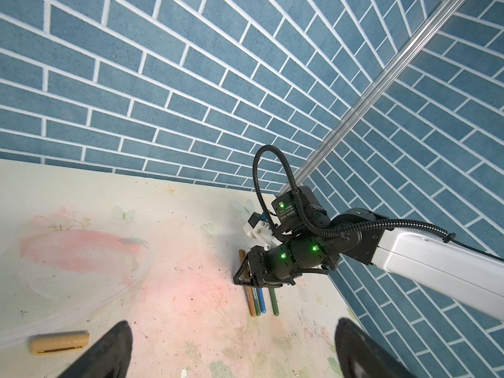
- gap fingertips the tan cap at x=60, y=342: 28.7 centimeters
